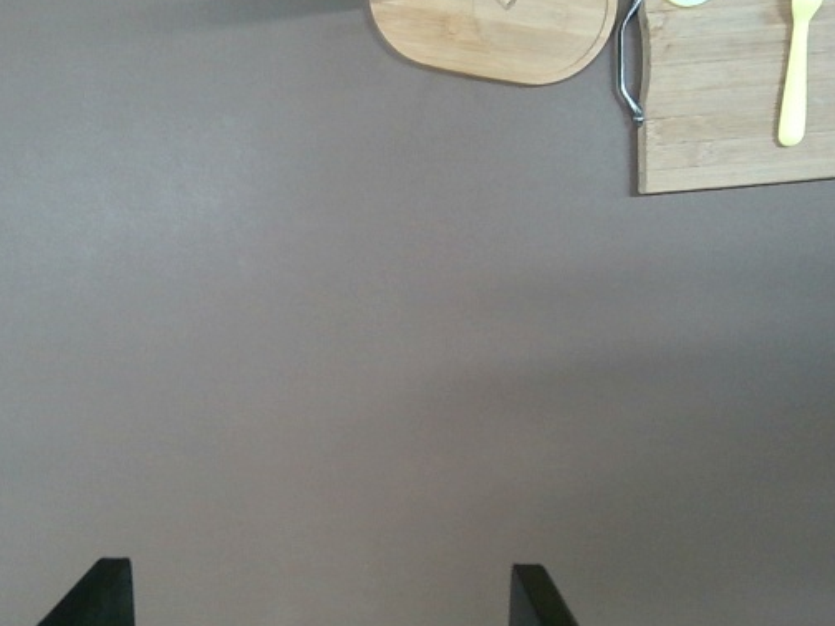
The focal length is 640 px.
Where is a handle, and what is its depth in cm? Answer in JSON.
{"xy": [794, 100], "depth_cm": 56.8}
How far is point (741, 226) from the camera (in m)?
0.611
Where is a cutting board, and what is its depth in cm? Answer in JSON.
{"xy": [713, 58], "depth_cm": 56.6}
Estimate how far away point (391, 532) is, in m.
0.663
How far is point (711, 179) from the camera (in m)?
0.586
